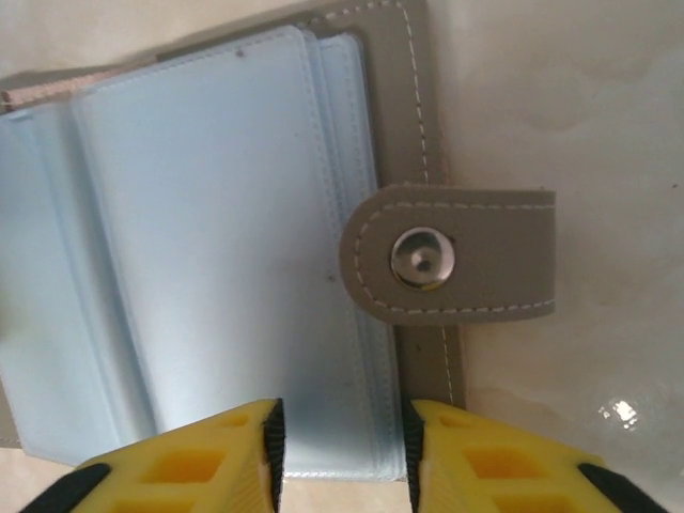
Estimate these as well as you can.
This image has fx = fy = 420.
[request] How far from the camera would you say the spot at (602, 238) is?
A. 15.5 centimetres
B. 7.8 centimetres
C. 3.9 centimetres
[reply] B. 7.8 centimetres
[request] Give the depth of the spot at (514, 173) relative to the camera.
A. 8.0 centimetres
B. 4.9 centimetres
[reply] A. 8.0 centimetres
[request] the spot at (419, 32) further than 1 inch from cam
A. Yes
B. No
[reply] A. Yes
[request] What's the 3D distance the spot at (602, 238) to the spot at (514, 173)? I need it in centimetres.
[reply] 2.0 centimetres
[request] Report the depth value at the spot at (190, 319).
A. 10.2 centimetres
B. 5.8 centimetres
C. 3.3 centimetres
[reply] A. 10.2 centimetres
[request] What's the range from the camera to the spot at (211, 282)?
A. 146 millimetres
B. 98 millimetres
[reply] B. 98 millimetres
